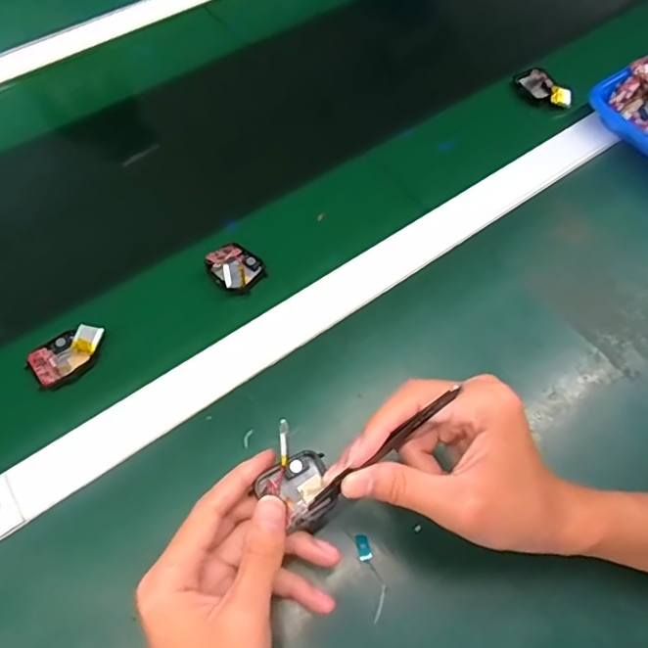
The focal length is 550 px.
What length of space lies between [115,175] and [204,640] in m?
1.06

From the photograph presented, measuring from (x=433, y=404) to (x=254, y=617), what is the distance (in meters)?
0.14

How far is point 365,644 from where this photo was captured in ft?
1.08

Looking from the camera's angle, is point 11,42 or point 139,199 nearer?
point 11,42

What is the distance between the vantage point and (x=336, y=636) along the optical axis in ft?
1.08

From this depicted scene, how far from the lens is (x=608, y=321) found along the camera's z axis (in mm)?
443

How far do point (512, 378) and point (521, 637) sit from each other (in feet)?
0.57

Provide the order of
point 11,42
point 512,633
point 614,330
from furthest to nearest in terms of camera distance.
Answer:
point 11,42, point 614,330, point 512,633

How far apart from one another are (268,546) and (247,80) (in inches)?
53.29

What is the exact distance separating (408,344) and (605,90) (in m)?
0.34

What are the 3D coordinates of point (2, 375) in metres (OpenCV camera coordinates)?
(-0.243, 0.039, 0.415)

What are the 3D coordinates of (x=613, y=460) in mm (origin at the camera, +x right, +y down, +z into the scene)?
(202, 96, 384)

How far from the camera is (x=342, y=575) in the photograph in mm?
348

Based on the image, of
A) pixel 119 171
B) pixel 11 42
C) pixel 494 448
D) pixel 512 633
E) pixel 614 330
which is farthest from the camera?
pixel 119 171

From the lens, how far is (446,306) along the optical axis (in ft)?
1.47

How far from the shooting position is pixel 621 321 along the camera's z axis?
1.456 ft

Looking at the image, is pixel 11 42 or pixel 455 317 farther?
pixel 11 42

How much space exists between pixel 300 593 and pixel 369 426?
10.2cm

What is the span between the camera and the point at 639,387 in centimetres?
41.4

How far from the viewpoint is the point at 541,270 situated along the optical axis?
0.46 meters

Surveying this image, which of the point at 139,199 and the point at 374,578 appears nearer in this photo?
the point at 374,578

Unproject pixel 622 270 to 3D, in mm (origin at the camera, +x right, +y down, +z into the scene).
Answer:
(255, -46, 470)

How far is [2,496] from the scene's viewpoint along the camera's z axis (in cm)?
36.9
